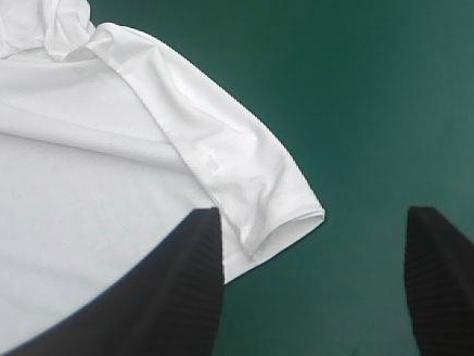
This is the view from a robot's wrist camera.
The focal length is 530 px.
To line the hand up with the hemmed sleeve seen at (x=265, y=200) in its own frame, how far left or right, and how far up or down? The gripper should go 1.3 inches to the left and 6.3 inches down.
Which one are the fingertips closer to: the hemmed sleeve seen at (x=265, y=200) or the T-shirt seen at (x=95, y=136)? I'd say the hemmed sleeve.
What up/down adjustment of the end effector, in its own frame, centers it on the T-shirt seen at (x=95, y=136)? In the gripper frame, the vertical correction needed to align with the T-shirt seen at (x=95, y=136) is 5.3 inches down.
